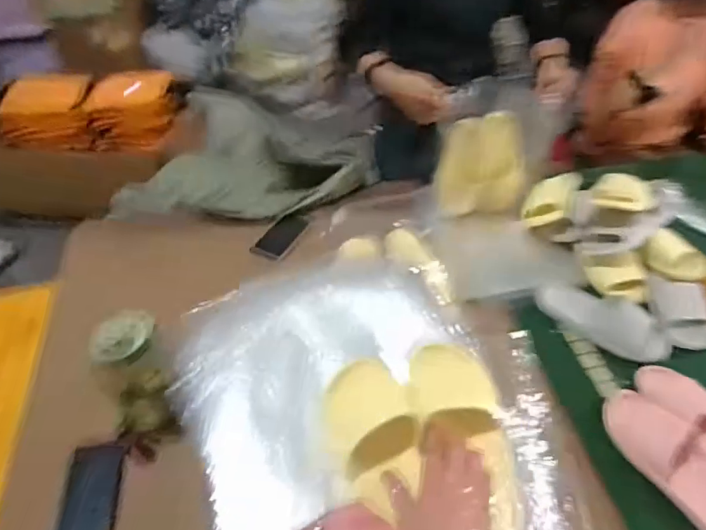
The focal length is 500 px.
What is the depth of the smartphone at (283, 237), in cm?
118.1
